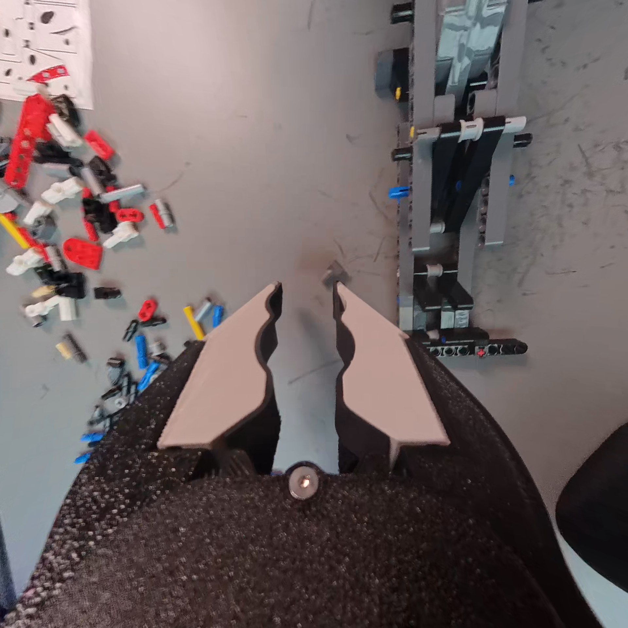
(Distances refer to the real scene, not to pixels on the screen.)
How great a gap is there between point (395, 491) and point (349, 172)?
0.521 feet

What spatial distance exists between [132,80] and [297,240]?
5.29 inches

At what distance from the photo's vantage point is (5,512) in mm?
221

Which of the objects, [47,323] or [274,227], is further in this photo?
[47,323]

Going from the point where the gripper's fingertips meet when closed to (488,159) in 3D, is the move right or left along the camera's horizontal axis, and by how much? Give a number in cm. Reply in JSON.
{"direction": "right", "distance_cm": 7.3}

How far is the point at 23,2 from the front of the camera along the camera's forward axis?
6.00 inches

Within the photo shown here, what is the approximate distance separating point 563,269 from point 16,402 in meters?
0.390

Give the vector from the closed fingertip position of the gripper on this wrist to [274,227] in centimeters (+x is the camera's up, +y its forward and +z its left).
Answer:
(4.0, 1.3, 2.5)

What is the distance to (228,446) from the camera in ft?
0.207

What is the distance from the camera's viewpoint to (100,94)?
0.521 feet

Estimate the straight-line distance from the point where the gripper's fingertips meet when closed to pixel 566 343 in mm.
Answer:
160

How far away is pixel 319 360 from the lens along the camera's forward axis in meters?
0.179

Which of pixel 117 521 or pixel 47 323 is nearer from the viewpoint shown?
pixel 117 521

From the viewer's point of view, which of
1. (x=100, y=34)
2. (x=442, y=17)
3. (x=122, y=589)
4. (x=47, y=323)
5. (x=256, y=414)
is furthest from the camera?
(x=47, y=323)

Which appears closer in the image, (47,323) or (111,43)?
(111,43)

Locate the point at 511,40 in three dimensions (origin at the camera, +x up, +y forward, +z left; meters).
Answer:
(0.104, 0.100, -0.074)

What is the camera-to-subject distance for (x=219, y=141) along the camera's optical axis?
159 mm

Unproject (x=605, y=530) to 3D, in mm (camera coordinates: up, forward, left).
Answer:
(-137, 167, -184)

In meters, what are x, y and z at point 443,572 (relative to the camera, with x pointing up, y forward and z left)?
(-0.040, 0.041, -0.020)

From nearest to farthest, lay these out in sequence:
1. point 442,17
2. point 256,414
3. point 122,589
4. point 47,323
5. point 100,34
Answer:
point 122,589
point 256,414
point 442,17
point 100,34
point 47,323

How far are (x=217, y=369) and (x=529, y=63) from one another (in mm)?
216

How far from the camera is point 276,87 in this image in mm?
151

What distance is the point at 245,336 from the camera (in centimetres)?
9.6

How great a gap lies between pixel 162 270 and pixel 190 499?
0.531ft

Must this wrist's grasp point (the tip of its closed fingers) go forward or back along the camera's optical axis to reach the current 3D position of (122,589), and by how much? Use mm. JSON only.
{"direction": "back", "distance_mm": 113}

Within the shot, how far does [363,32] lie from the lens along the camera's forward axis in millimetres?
143

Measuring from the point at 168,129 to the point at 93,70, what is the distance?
0.176ft
